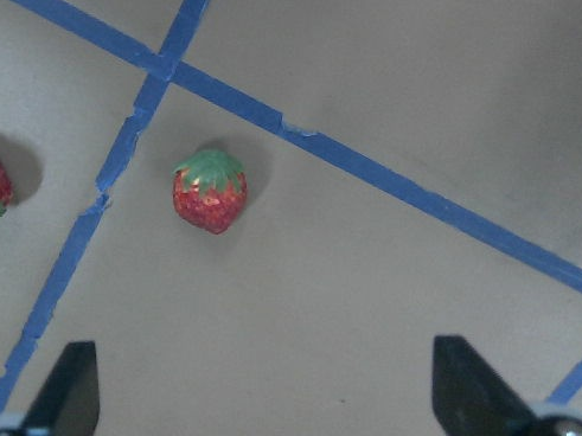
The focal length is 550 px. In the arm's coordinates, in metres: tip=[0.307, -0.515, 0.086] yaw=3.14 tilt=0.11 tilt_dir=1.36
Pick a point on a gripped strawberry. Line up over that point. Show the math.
Gripped strawberry: pixel (209, 181)
Going straight down, the gripper lands at: (252, 239)
Gap right in the picture ≈ -0.018 m
Gap up in the picture ≈ 0.034 m
Picture right, in the arm's axes = (cos(yaw), sin(yaw)) = (cos(3.14), sin(3.14)) = (-1.000, 0.002)
Picture up, in the arm's axes = (-sin(yaw), cos(yaw)) = (-0.002, -1.000)
Move = gap right * picture right + gap up * picture up = -0.018 * (-1.000, 0.002) + 0.034 * (-0.002, -1.000) = (0.018, -0.034) m
Goal = tip + move = (0.307, -0.515) + (0.018, -0.034) = (0.325, -0.549) m
Length of the move = sqrt(0.018^2 + (-0.034)^2) = 0.038 m
Lined up already (within 0.02 m)? 0.038 >= 0.02, so no
